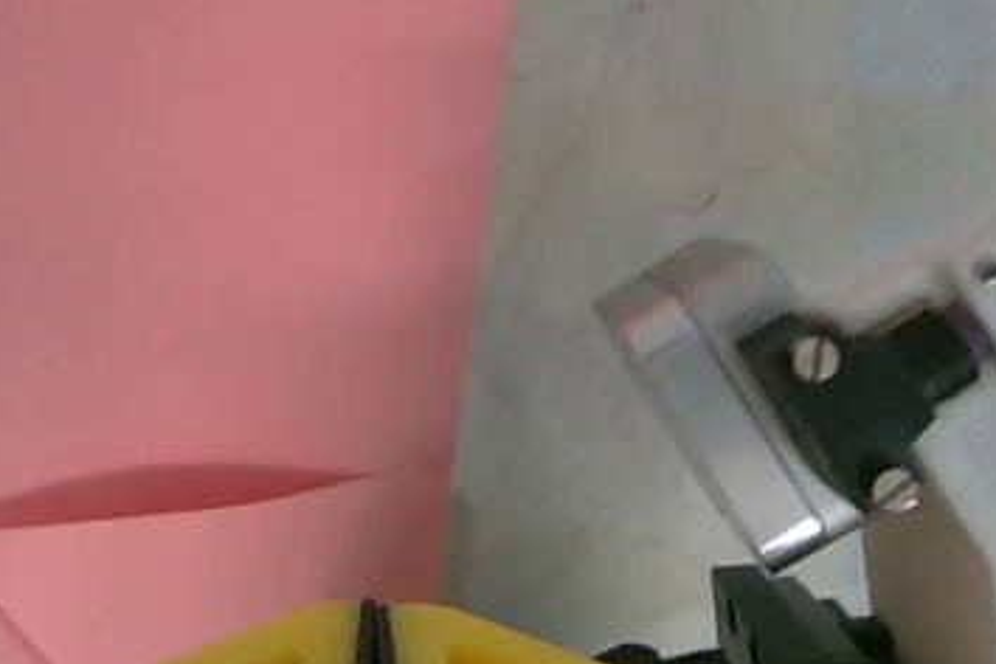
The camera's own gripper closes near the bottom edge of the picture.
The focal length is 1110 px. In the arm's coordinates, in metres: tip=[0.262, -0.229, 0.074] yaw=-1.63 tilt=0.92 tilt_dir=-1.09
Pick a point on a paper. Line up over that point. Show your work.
Paper: at (234, 68)
Spot straight below the gripper: (1, 526)
Gap right in the picture ≈ 0.036 m
Gap up in the picture ≈ 0.057 m
Picture right, in the arm's axes = (cos(yaw), sin(yaw)) = (cos(-1.63), sin(-1.63)) = (-0.059, -0.998)
Picture up, in the arm's axes = (-sin(yaw), cos(yaw)) = (0.998, -0.059)
Move = gap right · picture right + gap up · picture up = 0.036 · (-0.059, -0.998) + 0.057 · (0.998, -0.059) = (0.055, -0.039) m
Goal = tip + move = (0.262, -0.229) + (0.055, -0.039) = (0.317, -0.268) m
Length of the move = √(0.055² + (-0.039)²) = 0.067 m
Lined up to begin with (within 0.02 m)? 0.067 ≥ 0.02, so no
